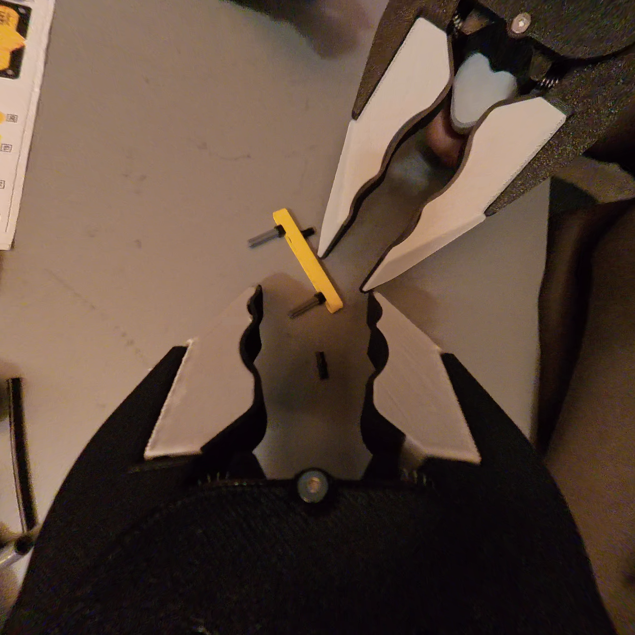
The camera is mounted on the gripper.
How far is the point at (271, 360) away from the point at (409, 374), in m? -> Roughly 0.089 metres.
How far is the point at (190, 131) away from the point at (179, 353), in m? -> Roughly 0.151 metres.
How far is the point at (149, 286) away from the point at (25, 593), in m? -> Roughly 0.117 metres.
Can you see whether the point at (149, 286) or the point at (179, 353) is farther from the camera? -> The point at (149, 286).
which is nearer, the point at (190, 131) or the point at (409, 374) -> The point at (409, 374).
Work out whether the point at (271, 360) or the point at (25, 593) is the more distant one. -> The point at (271, 360).
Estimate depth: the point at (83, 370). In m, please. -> Roughly 0.129 metres.
